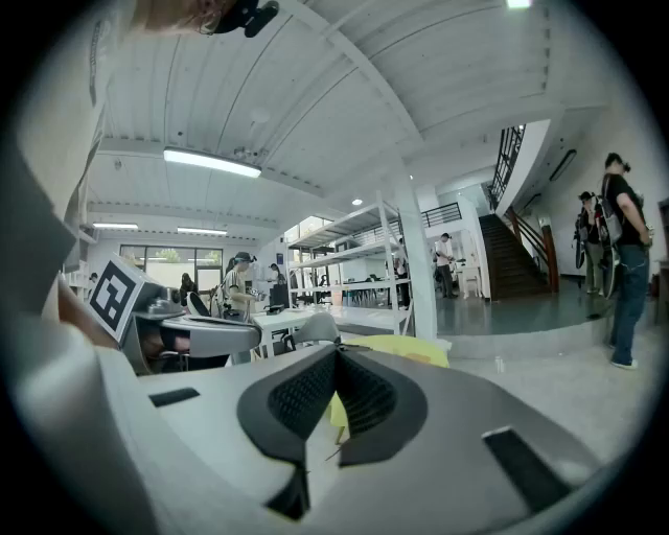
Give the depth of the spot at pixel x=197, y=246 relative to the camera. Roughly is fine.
410 centimetres
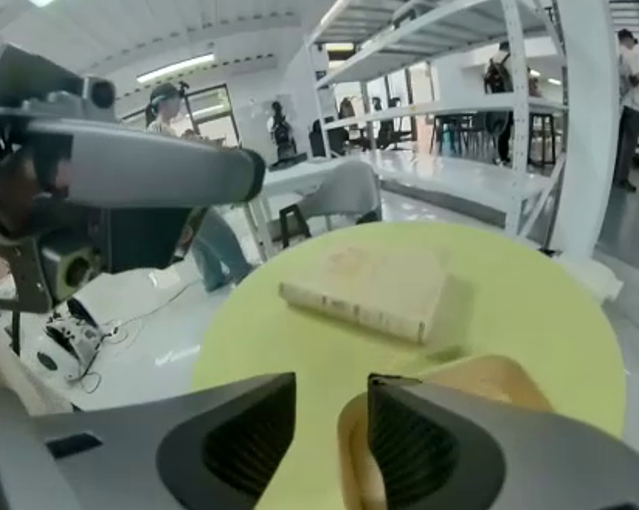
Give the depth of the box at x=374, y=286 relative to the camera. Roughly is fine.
29 centimetres
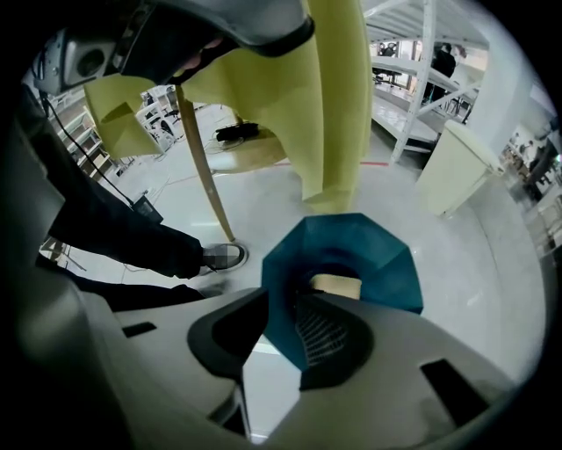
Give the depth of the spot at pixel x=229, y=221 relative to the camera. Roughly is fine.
60 centimetres
